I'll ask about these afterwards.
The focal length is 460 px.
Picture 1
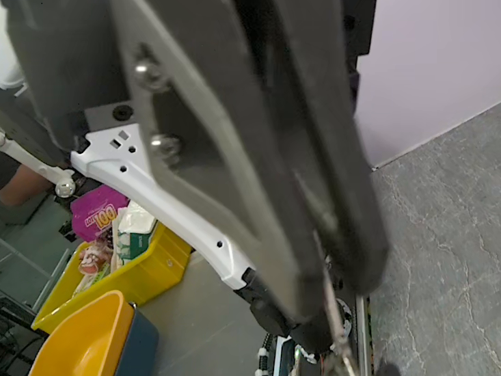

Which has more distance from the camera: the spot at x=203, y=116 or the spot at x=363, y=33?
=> The spot at x=363, y=33.
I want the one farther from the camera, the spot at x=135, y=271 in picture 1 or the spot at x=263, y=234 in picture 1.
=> The spot at x=135, y=271 in picture 1.
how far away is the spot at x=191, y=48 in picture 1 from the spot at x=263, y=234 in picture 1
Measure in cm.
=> 3.7 centimetres.
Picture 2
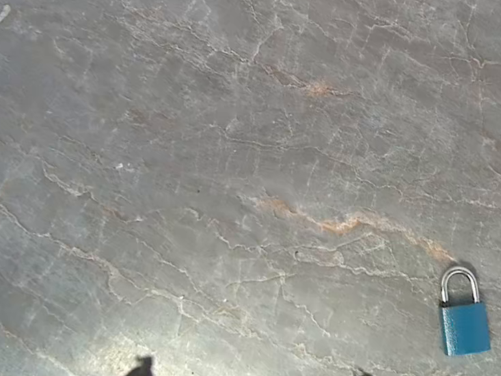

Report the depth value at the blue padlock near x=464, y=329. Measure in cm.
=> 35.2 centimetres.
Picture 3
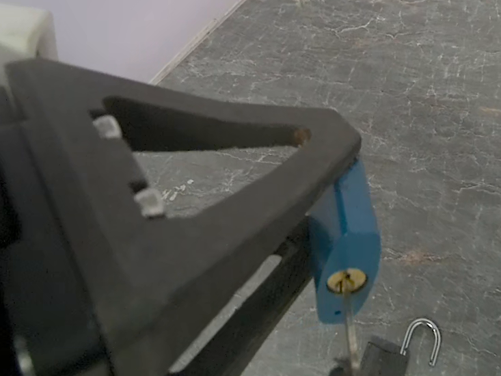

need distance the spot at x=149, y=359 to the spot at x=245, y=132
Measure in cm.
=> 5.8 centimetres.
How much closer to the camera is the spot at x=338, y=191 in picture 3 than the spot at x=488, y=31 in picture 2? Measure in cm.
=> 26.0 centimetres.
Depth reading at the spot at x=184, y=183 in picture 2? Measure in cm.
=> 40.6 centimetres.
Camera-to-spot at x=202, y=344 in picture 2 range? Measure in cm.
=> 39.4 centimetres.
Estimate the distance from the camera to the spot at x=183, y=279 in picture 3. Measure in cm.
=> 7.7 centimetres.
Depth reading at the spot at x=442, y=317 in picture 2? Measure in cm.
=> 36.0 centimetres.
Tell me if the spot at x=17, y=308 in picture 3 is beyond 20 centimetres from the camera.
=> No.
